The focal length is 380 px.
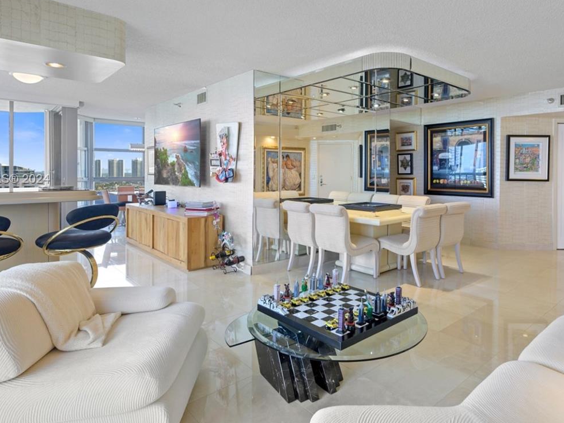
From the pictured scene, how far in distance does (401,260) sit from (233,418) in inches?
141

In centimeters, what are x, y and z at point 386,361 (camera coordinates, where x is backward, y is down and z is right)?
(-260, 100, 72)

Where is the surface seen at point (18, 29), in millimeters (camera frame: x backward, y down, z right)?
(-2834, -1307, -1841)

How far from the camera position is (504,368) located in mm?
1571

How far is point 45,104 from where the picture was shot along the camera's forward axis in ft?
25.4

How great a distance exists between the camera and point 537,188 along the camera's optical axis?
5881mm

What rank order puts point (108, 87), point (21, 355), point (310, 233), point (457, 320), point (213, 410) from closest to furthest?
point (21, 355)
point (213, 410)
point (457, 320)
point (310, 233)
point (108, 87)

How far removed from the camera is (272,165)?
4.98 meters

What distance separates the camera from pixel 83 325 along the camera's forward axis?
210cm

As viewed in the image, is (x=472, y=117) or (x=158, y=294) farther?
(x=472, y=117)

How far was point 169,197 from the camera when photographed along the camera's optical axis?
23.5 feet

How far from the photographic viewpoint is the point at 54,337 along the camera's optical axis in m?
1.96

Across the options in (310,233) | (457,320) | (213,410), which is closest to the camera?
(213,410)

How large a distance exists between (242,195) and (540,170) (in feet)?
15.9

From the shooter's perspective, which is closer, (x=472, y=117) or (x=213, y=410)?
(x=213, y=410)

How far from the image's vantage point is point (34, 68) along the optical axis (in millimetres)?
3586

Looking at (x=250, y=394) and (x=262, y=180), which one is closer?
(x=250, y=394)

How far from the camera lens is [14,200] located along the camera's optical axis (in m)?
3.08

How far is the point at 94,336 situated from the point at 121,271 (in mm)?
3540

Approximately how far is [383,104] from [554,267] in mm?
3202

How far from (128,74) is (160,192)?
2.20 meters

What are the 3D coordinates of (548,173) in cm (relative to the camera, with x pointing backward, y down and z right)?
(-577, -64, 441)

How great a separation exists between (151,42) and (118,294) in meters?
2.51
